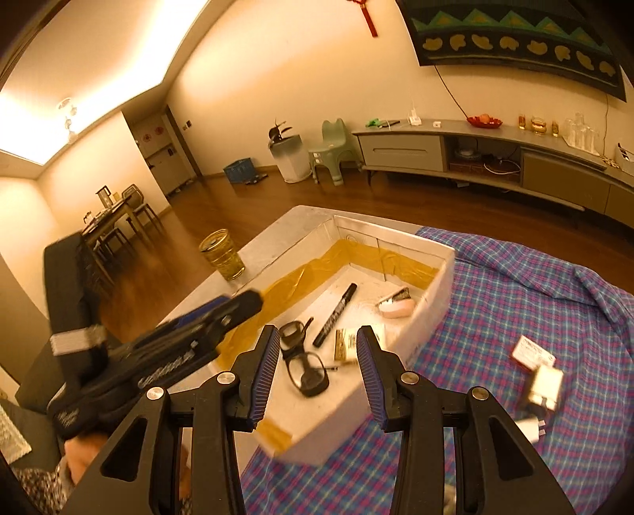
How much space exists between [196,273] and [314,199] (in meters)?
1.105

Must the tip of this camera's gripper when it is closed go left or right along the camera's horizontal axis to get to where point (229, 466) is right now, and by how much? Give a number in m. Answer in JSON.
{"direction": "left", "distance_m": 0.023}

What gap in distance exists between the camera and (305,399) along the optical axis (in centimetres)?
31.1

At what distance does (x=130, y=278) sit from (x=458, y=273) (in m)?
3.004

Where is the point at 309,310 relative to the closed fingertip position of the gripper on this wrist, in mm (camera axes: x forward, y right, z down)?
(309, -15, 39)

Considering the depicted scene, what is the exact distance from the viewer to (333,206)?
5.646ft

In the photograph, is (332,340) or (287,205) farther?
(287,205)

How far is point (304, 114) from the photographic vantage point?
1999mm

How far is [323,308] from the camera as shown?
432 millimetres

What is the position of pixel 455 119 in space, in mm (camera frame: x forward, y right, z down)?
(1196, 916, -990)

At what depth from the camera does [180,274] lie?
179.5 cm

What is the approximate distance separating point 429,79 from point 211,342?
1.790 metres

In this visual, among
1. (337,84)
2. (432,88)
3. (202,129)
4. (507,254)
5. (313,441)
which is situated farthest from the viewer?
(202,129)

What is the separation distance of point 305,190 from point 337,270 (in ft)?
5.958

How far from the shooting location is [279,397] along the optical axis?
12.76 inches

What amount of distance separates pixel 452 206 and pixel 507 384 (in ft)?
4.303

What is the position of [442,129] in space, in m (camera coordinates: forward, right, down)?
(1.091, 0.715, -0.792)

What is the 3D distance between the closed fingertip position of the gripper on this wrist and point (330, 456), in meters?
0.227

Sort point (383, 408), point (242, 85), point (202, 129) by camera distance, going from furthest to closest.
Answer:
point (202, 129)
point (242, 85)
point (383, 408)

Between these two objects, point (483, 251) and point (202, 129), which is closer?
point (483, 251)

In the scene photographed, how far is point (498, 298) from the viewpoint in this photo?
313 millimetres

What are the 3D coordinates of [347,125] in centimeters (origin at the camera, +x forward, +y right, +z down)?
(181.4, 25.8, -121.8)

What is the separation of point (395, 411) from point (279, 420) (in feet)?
0.969

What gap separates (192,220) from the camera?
107.06 inches

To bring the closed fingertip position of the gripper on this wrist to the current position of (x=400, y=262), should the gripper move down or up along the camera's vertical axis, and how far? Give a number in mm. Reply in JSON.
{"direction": "up", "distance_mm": 47}

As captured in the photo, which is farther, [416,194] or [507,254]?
[416,194]

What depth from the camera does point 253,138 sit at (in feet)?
9.018
